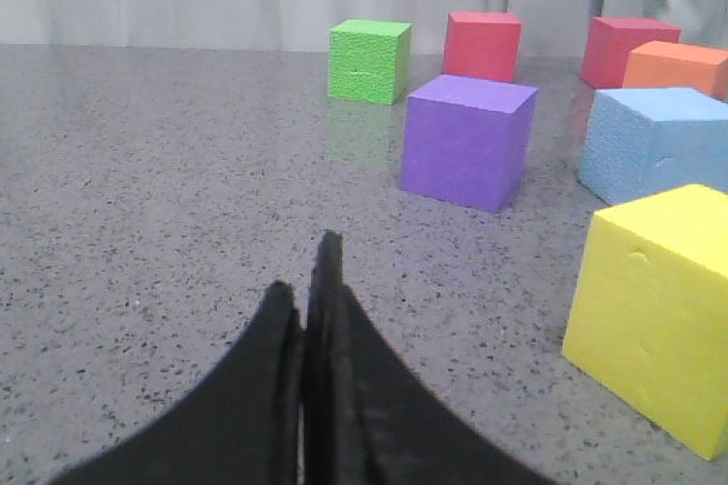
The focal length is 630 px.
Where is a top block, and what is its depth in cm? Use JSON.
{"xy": [483, 40], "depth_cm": 60.3}
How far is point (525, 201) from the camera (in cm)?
37.6
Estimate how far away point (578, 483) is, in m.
0.19
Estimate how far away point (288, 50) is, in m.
0.75
